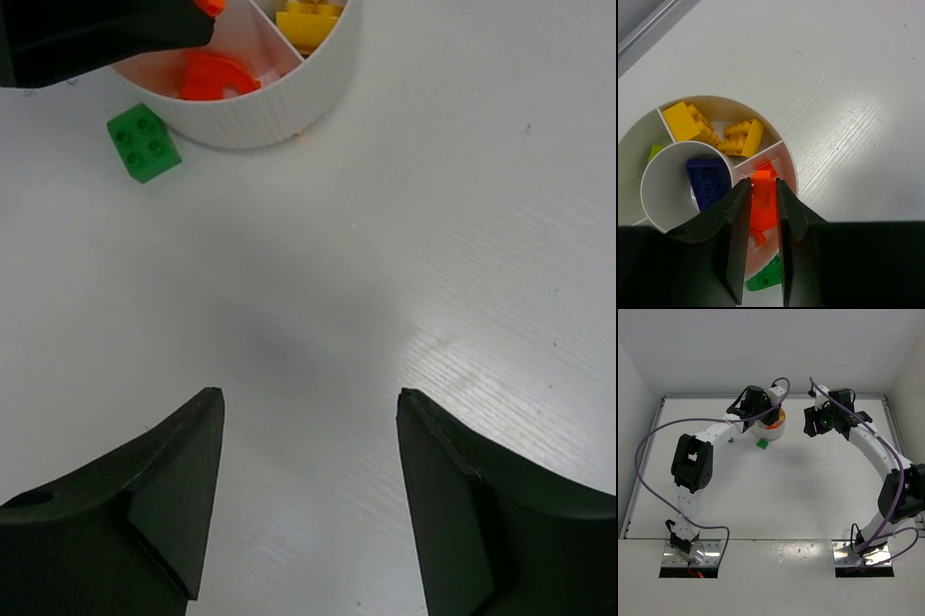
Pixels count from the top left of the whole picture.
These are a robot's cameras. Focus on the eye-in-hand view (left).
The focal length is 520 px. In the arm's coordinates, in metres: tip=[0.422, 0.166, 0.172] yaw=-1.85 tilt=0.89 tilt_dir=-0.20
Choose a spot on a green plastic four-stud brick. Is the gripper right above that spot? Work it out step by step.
Green plastic four-stud brick: pixel (144, 144)
Where the gripper would land: (343, 366)
Error right in the picture ≈ -0.124 m
Error up in the picture ≈ 0.143 m
Picture right, in the arm's axes = (cos(yaw), sin(yaw)) = (cos(-1.85), sin(-1.85)) = (-0.276, -0.961)
Picture up, in the arm's axes = (-sin(yaw), cos(yaw)) = (0.961, -0.276)
Move = error right × picture right + error up × picture up = -0.124 × (-0.276, -0.961) + 0.143 × (0.961, -0.276) = (0.172, 0.080) m
New position = tip + move = (0.422, 0.166) + (0.172, 0.080) = (0.594, 0.246) m
Length of the move = √(0.172² + 0.080²) = 0.190 m
Lined up (within 0.02 m)? 0.190 ≥ 0.02, so no
